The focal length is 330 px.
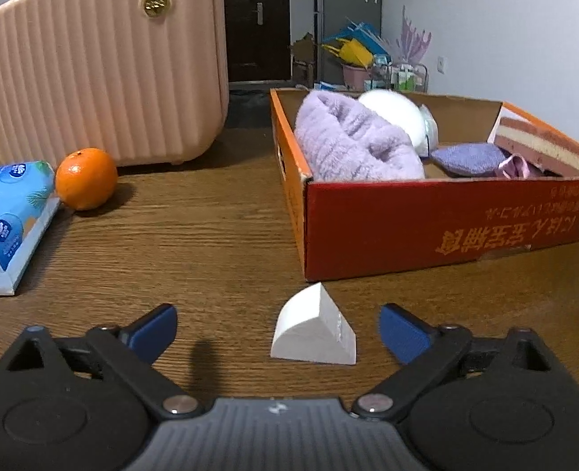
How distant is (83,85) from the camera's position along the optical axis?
0.266 metres

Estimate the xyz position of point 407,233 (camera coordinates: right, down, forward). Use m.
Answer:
(0.070, -0.001, 0.190)

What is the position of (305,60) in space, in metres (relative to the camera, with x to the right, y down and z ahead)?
(0.203, -2.099, 3.642)

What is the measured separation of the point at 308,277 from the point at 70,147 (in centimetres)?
29.9

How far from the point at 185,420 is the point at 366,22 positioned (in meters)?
3.010

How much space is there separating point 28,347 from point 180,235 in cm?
17.9

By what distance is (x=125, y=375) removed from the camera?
0.068 m

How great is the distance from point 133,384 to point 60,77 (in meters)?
0.339

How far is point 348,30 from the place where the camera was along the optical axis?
214.4 cm

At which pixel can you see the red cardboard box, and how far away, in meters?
[437,222], 0.187 meters

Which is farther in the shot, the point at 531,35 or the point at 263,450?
the point at 531,35

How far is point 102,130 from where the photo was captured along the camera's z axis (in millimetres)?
298

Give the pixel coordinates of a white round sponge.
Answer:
[397, 117]

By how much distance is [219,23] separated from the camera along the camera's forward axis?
303 mm

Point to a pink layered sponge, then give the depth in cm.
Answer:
(544, 146), 20.7 cm

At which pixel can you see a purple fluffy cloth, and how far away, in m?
(353, 141), 0.182 m

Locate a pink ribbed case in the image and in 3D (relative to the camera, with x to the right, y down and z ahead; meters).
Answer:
(103, 79), at (-0.183, -0.153, 0.265)

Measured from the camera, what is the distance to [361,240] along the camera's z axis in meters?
0.188

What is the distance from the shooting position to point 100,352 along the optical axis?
0.248 feet

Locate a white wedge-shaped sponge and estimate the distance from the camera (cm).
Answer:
(315,335), 14.8 cm

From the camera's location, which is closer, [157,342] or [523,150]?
[157,342]

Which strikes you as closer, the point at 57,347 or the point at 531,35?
the point at 57,347

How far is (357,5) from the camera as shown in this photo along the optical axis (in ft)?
7.416
